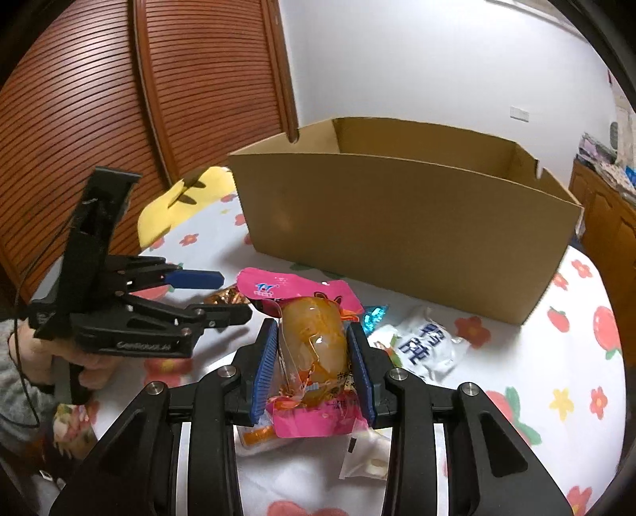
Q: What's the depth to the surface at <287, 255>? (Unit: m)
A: 0.264 m.
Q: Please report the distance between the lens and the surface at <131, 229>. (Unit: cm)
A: 64.1 cm.
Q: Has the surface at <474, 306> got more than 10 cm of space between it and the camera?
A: Yes.
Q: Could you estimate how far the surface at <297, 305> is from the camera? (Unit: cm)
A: 12.4 cm.
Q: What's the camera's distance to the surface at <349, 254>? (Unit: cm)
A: 21.4 cm.
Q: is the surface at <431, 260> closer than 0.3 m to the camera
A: Yes.
